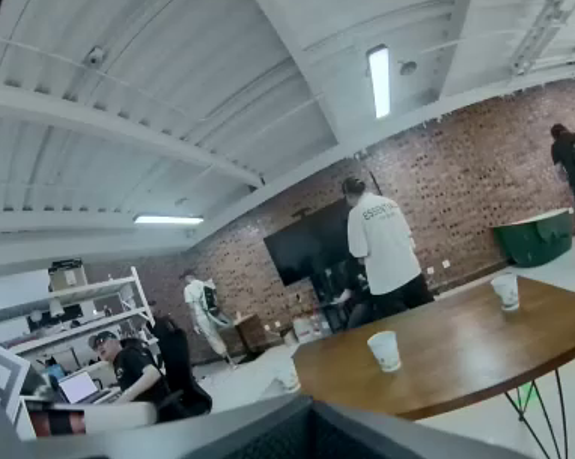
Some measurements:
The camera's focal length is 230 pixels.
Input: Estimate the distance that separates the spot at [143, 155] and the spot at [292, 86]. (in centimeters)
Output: approx. 178.6 centimeters
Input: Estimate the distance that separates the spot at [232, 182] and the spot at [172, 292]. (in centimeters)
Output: approx. 288.8 centimeters
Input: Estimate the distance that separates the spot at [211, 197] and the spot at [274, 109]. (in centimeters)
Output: approx. 210.5 centimeters
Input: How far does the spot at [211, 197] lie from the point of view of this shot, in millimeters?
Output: approx. 4118 millimeters
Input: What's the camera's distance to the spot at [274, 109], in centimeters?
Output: approx. 260.2 centimeters
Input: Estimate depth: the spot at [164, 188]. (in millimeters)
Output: approx. 3202 millimeters
